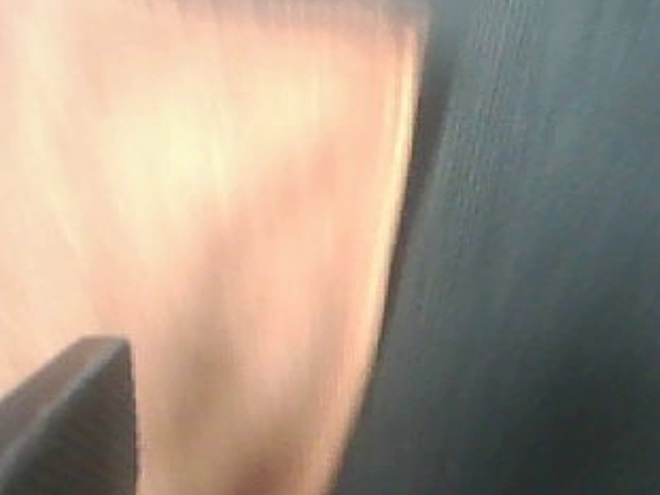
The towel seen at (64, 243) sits 175 millimeters from the camera.
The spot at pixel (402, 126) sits 177 millimeters from the camera.
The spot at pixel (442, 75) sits 180 millimeters from the camera.
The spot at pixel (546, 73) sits 179 millimeters from the camera.
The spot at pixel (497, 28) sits 181 millimeters from the camera.
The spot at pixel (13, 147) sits 180 millimeters from the camera.
